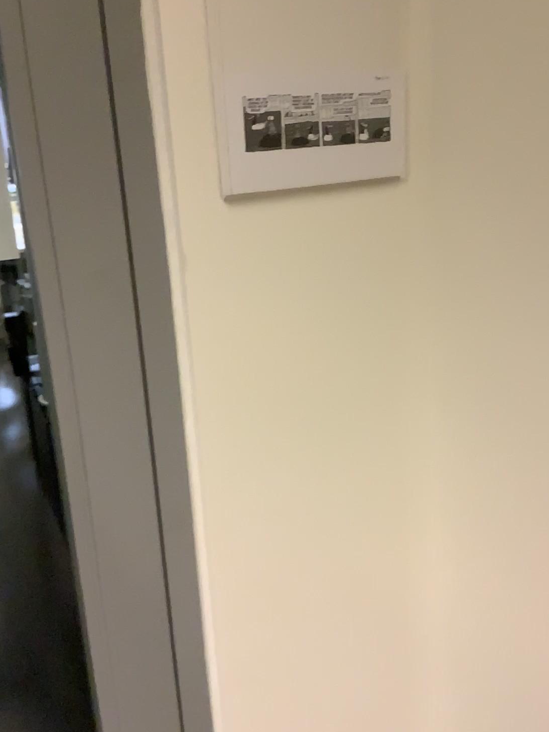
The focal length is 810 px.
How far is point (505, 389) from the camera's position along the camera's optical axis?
33.9 inches

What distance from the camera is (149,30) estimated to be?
0.76 meters

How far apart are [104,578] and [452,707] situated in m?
0.51

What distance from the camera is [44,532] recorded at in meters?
3.16

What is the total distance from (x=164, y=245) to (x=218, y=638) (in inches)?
18.3

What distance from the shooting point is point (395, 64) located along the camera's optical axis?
2.81ft

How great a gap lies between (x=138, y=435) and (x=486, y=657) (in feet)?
1.65

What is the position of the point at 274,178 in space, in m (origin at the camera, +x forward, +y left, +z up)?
(0.83, 0.00, 0.19)

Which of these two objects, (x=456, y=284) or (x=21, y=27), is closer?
(x=21, y=27)

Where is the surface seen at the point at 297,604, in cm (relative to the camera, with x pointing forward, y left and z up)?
(100, -3, -29)

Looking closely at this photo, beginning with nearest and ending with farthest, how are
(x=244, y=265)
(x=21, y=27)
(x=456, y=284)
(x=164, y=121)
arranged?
(x=21, y=27) < (x=164, y=121) < (x=244, y=265) < (x=456, y=284)

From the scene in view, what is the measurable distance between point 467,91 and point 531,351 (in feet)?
0.90

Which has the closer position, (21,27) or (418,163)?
(21,27)

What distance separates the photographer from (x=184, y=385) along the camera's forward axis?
867 mm

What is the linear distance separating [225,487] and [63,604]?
1984 mm

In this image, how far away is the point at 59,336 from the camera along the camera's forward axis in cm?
81

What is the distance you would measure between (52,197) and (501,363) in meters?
0.49

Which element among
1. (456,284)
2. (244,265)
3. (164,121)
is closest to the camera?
(164,121)

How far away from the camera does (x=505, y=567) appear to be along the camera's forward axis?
92cm

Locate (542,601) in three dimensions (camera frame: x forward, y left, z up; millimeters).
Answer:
(869, -286, -250)

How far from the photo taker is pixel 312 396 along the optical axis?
93 cm

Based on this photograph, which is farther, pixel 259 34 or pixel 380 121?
pixel 380 121

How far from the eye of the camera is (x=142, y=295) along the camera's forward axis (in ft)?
2.73
